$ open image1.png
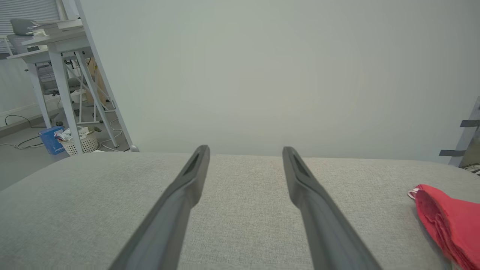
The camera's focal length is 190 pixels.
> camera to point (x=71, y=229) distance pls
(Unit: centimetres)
28.0
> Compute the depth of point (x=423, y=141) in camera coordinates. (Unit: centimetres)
51.0
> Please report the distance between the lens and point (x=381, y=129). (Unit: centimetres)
52.7
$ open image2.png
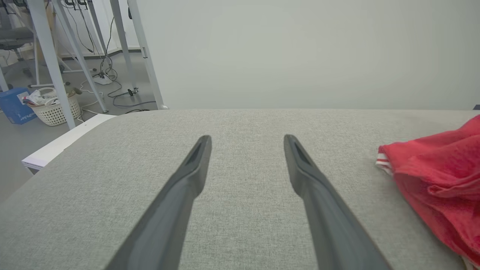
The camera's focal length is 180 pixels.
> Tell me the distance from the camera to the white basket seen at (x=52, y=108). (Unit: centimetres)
106.9
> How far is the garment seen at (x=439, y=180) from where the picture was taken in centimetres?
17.6
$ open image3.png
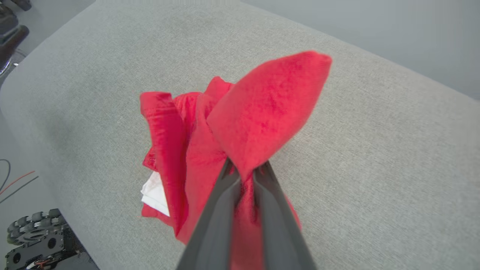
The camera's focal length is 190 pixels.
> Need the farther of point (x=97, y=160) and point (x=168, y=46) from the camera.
point (x=168, y=46)
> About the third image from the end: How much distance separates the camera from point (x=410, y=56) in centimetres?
43.8
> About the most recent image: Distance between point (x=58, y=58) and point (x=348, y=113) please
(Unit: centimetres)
57.3
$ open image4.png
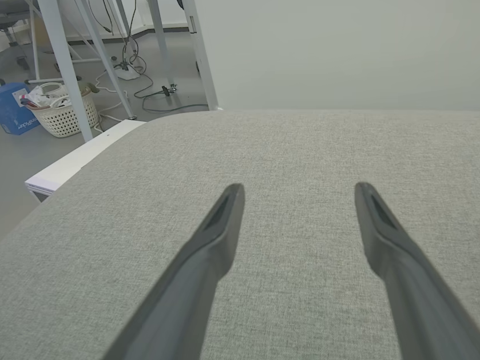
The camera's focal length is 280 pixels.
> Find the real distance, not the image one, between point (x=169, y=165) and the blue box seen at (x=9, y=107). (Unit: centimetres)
154.0
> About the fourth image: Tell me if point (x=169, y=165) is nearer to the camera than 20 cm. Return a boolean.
False
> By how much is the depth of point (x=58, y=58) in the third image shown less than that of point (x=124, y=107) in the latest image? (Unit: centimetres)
114.5
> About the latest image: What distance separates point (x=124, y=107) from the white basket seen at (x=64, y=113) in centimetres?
27.4
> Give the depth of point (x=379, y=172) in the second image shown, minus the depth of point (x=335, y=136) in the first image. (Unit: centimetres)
-32.8
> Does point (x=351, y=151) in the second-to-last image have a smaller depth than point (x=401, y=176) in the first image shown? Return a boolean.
True
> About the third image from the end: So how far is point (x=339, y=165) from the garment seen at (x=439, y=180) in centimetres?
10.2
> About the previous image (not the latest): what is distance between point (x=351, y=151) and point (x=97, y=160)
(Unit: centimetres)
35.6
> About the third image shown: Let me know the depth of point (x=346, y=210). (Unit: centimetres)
20.1
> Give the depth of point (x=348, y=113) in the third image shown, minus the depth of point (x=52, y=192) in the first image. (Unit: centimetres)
-13.0
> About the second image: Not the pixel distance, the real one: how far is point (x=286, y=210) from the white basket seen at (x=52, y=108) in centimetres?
149.8
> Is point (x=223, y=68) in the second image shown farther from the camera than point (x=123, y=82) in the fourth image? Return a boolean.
False
